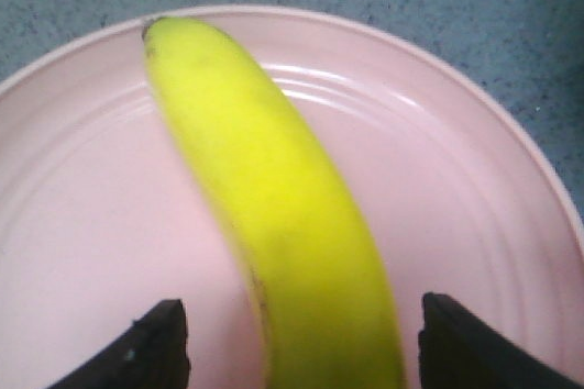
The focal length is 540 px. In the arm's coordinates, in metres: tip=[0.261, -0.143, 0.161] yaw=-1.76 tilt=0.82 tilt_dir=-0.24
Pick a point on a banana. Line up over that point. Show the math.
Banana: at (281, 249)
Where the gripper would land: (297, 367)
Offset right in the image ~ -0.005 m
Offset up in the image ~ 0.028 m
Image right, in the arm's axes = (cos(yaw), sin(yaw)) = (cos(-1.76), sin(-1.76)) = (-0.188, -0.982)
Image up, in the arm's axes = (-sin(yaw), cos(yaw)) = (0.982, -0.188)
Move = offset right * image right + offset up * image up = -0.005 * (-0.188, -0.982) + 0.028 * (0.982, -0.188) = (0.028, 0.000) m
Target = tip + move = (0.261, -0.143) + (0.028, 0.000) = (0.289, -0.143) m
Length of the move = sqrt(0.028**2 + 0.000**2) = 0.028 m
Already lined up (within 0.02 m)? 0.028 >= 0.02, so no
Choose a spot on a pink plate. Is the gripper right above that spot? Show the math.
Pink plate: at (480, 185)
Where the gripper would land: (297, 367)
Offset right in the image ~ 0.064 m
Offset up in the image ~ 0.070 m
Image right, in the arm's axes = (cos(yaw), sin(yaw)) = (cos(-1.76), sin(-1.76)) = (-0.188, -0.982)
Image up, in the arm's axes = (-sin(yaw), cos(yaw)) = (0.982, -0.188)
Move = offset right * image right + offset up * image up = 0.064 * (-0.188, -0.982) + 0.070 * (0.982, -0.188) = (0.057, -0.076) m
Target = tip + move = (0.261, -0.143) + (0.057, -0.076) = (0.318, -0.219) m
Length of the move = sqrt(0.057**2 + (-0.076)**2) = 0.095 m
Lined up (within 0.02 m)? 0.095 >= 0.02, so no
